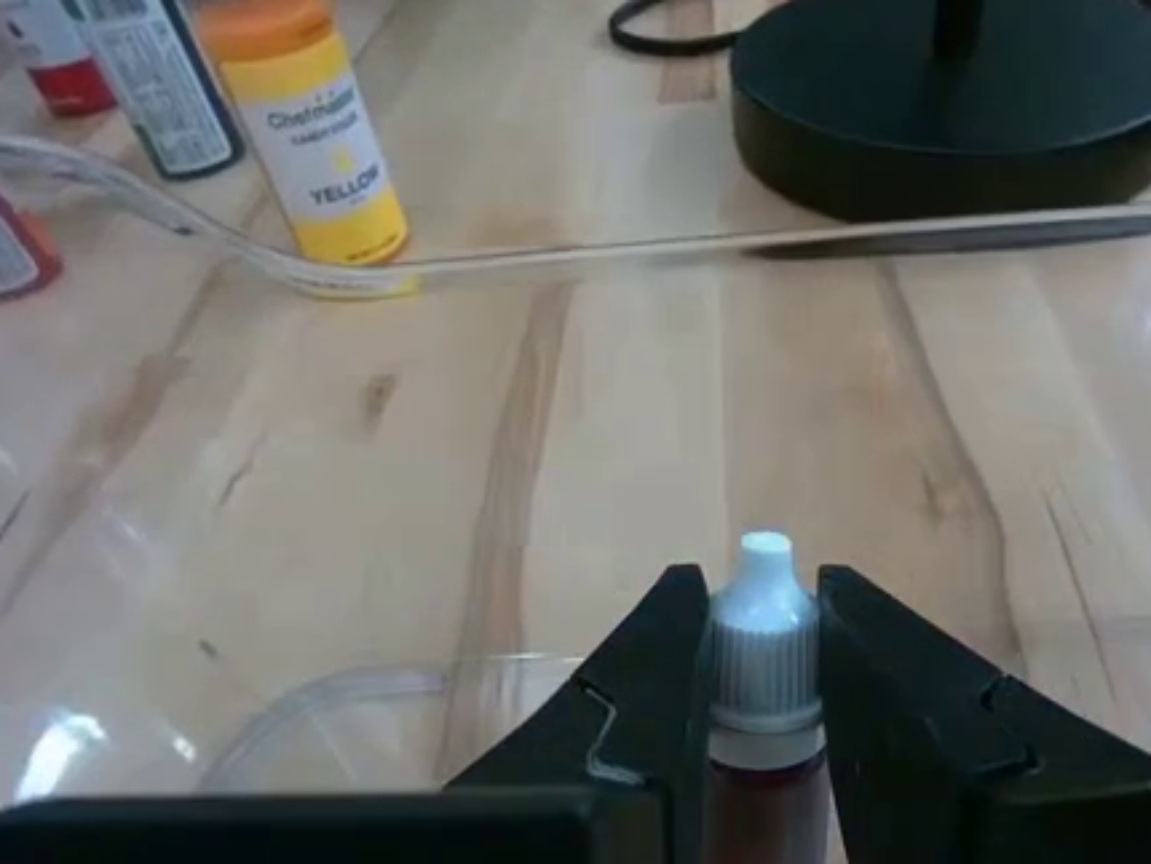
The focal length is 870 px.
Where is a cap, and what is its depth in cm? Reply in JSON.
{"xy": [766, 702], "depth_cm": 9.7}
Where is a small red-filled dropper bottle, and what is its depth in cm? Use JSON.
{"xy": [766, 814], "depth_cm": 10.0}
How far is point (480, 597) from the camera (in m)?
0.18
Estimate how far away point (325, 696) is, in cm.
16.9
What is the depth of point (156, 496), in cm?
21.1
